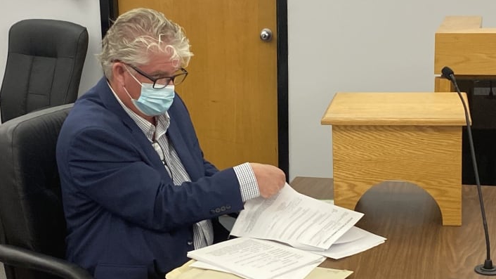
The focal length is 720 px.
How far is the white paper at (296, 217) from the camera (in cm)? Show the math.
Edge pixels: (244, 205), (354, 225)
Physical size: about 24.4 cm
Size in the image = sqrt((354 - 244)^2 + (225 - 205)^2) = 112 px
Depth = focal length * physical size / size in the image = 720 * 24.4 / 112 = 156.9 cm
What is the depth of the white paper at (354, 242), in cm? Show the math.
Edge pixels: (314, 252), (386, 239)
Physical size: about 14.9 cm
Size in the image = sqrt((386 - 314)^2 + (252 - 239)^2) = 73 px
Depth = focal length * physical size / size in the image = 720 * 14.9 / 73 = 147.0 cm
